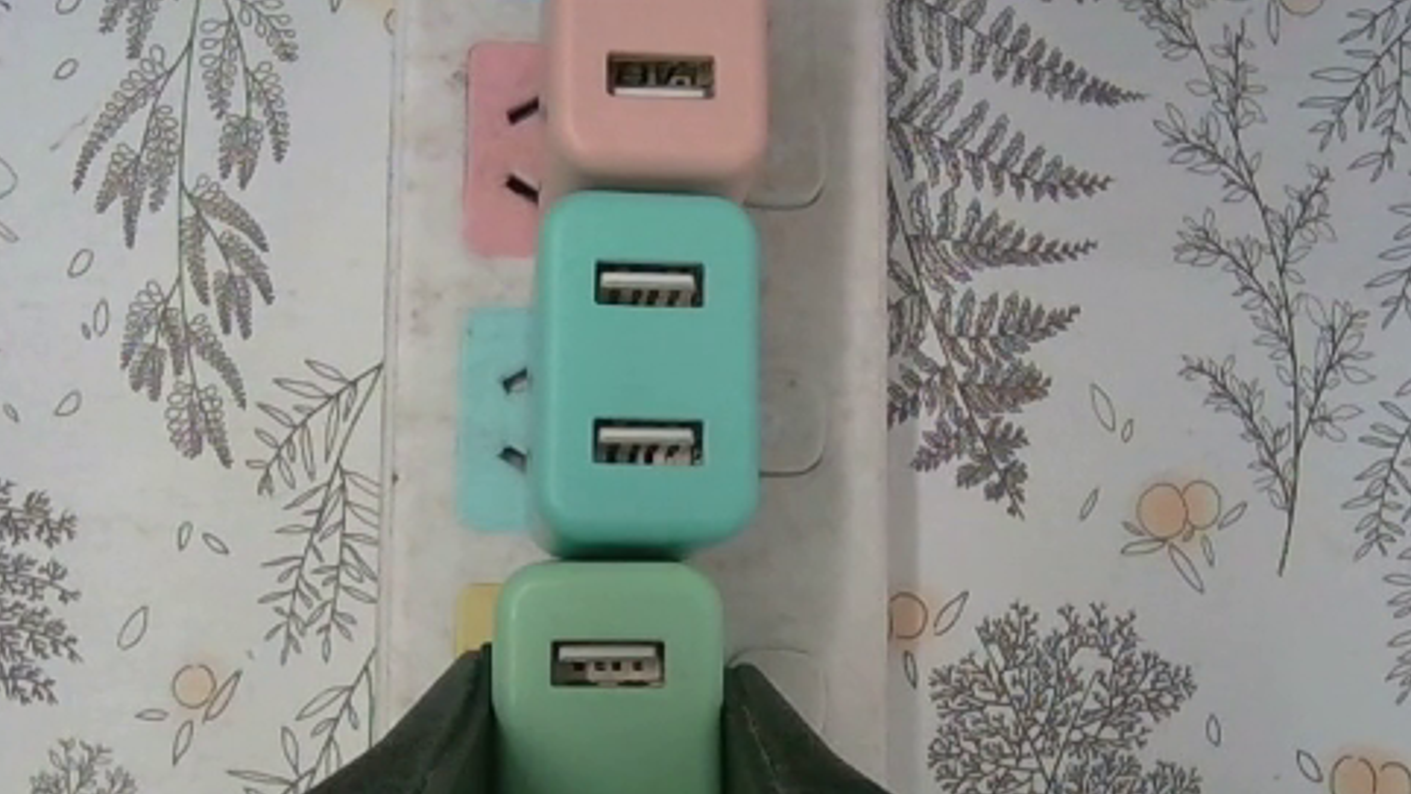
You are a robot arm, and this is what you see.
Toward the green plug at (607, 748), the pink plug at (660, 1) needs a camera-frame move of 6 millimeters left, 84 millimeters down and 5 millimeters back.
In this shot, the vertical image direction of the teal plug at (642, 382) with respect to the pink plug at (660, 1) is down.
